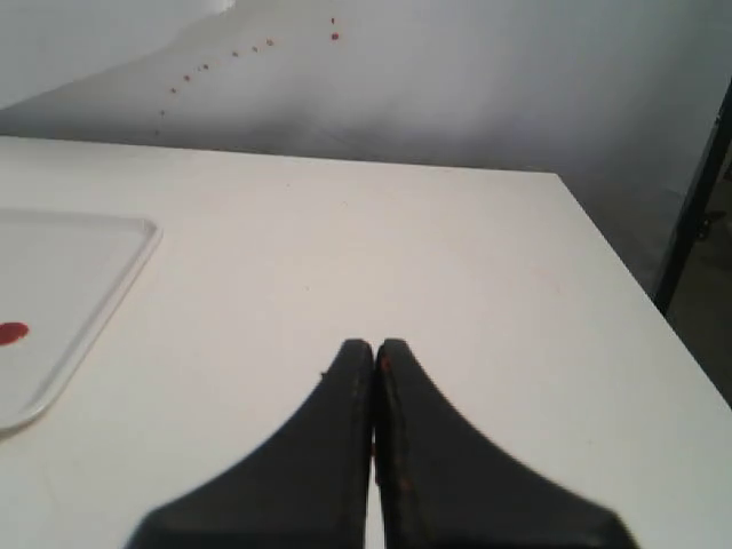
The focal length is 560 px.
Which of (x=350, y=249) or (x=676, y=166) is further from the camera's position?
(x=676, y=166)

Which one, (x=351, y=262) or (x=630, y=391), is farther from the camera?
(x=351, y=262)

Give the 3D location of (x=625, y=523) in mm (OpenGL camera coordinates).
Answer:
(137, -145, -301)

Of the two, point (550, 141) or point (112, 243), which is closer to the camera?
point (112, 243)

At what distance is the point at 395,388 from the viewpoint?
0.094m

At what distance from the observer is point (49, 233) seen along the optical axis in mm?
504

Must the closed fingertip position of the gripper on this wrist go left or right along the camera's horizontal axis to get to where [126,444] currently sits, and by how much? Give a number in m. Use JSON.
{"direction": "left", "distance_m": 0.136}

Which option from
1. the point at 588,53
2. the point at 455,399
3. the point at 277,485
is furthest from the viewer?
the point at 588,53

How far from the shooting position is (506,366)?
40.0 centimetres

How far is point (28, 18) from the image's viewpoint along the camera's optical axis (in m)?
0.617

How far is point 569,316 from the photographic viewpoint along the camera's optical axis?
0.458 m

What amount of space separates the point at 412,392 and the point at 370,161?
0.626 metres

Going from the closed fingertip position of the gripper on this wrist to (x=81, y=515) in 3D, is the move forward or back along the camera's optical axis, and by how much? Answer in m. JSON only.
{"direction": "forward", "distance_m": 0.163}

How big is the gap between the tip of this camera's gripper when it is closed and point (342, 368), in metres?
0.023

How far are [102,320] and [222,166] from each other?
0.963 feet

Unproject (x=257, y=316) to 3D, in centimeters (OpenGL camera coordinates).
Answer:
(-8.1, -5.0, -42.7)

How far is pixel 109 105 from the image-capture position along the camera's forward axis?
26.72 inches

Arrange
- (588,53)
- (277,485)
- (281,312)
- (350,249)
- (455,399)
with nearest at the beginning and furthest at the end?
(277,485) < (455,399) < (281,312) < (350,249) < (588,53)

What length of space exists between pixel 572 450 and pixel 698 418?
0.098m

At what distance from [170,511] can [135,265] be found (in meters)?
0.449

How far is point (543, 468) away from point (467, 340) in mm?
114

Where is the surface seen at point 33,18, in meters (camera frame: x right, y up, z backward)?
(-0.360, 0.251, -0.617)

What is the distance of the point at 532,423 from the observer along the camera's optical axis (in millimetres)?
356

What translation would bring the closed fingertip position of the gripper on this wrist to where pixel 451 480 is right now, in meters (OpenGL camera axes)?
(0.008, 0.007, 0.056)

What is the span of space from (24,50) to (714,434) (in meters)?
0.744

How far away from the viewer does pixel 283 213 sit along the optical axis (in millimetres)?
574

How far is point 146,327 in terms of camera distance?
1.339 feet
